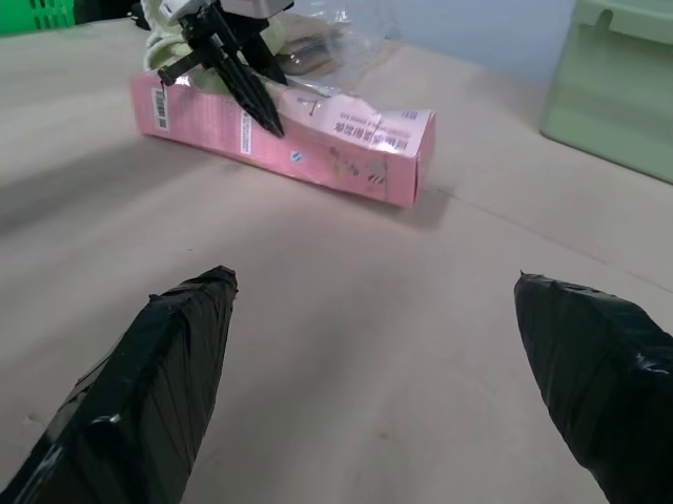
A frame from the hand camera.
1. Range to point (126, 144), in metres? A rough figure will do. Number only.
0.36
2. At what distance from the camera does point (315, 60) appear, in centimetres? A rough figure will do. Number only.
52
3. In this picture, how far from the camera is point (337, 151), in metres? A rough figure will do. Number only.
0.30
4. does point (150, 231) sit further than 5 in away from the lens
yes
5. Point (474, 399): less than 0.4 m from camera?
yes
